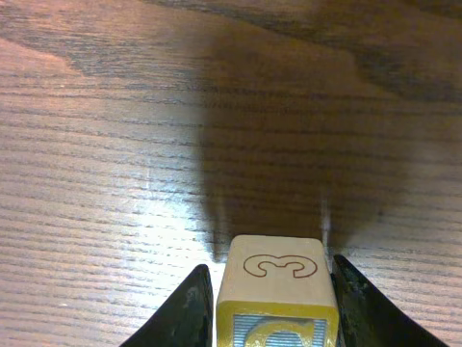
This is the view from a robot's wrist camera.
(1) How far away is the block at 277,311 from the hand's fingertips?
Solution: 2.3 cm
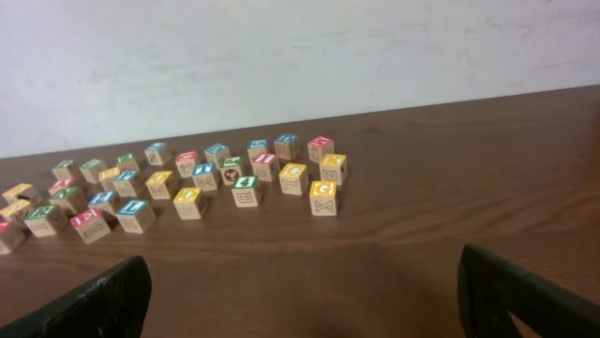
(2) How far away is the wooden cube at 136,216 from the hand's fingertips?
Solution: 34.1 cm
